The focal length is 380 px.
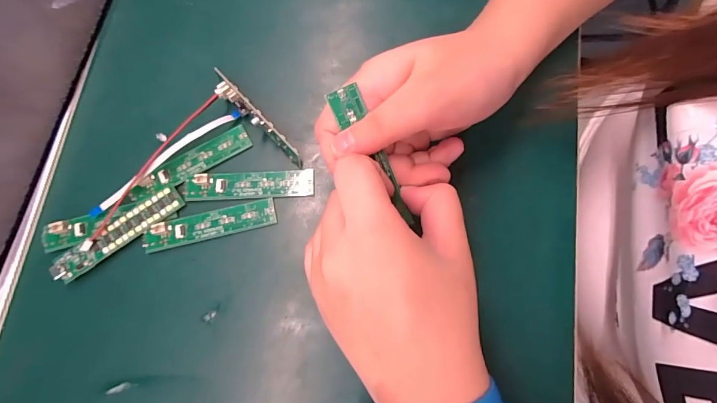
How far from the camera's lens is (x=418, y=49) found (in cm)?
18.7

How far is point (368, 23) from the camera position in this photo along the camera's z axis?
0.283 meters

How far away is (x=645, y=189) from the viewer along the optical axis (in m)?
0.199

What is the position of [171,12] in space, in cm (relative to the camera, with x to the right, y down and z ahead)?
(-13.9, -14.0, 28.6)

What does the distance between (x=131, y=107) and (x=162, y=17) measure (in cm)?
7.4

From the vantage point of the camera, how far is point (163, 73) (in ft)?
0.905

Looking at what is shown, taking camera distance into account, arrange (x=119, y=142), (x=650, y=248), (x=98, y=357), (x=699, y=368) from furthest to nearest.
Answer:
(x=119, y=142) > (x=98, y=357) > (x=650, y=248) > (x=699, y=368)

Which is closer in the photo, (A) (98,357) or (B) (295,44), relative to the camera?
(A) (98,357)

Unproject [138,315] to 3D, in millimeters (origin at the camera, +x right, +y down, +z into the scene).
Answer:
(-136, 70, 237)

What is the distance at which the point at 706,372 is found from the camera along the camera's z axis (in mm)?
153

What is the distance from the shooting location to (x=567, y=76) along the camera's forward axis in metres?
0.215

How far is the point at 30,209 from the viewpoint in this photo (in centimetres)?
25.0

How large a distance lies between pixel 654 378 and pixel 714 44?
14.9cm

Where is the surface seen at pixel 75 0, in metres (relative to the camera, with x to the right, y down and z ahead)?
(-0.209, -0.148, 0.285)

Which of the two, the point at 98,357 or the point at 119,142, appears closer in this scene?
the point at 98,357

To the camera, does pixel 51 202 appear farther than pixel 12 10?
No

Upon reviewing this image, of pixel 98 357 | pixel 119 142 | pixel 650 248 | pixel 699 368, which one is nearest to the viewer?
pixel 699 368

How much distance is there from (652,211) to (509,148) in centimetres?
8.4

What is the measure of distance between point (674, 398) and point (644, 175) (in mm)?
106

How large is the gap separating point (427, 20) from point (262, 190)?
0.172 meters

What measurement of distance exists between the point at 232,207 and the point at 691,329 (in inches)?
9.59

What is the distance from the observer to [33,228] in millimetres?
248

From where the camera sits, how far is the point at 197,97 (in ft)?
0.886
